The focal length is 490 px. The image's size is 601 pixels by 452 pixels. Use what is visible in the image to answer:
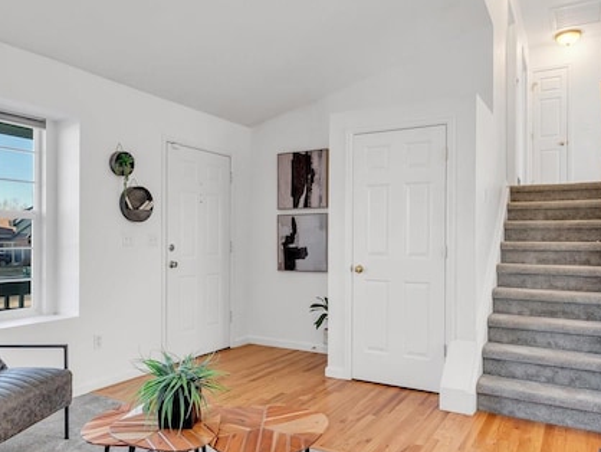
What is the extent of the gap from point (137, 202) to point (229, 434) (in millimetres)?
2606

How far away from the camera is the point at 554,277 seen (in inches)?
160

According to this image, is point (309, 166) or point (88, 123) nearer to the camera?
point (88, 123)

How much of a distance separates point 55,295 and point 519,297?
3586mm

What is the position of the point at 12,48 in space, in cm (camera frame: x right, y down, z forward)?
(-185, -114, 315)

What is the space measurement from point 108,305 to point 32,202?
3.14 feet

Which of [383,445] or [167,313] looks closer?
[383,445]

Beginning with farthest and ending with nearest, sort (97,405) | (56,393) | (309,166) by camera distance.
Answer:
(309,166), (97,405), (56,393)

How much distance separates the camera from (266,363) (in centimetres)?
454

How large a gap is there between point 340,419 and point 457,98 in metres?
2.45

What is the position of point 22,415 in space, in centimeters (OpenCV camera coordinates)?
(-135, 91, 233)

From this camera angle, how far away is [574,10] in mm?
5647

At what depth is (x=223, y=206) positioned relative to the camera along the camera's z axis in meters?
5.08

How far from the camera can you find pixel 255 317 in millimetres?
5341

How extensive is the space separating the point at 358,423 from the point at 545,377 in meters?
1.37

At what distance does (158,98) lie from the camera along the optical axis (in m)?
4.28

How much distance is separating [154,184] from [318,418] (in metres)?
2.83

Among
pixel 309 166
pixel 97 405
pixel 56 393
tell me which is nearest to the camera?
pixel 56 393

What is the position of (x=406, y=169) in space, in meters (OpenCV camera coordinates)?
(0.82, -0.44, 3.90)

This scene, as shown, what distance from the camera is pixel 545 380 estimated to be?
3417mm

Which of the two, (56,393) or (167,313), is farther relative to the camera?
(167,313)

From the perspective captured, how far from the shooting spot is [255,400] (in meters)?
3.51

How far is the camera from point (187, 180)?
4605mm
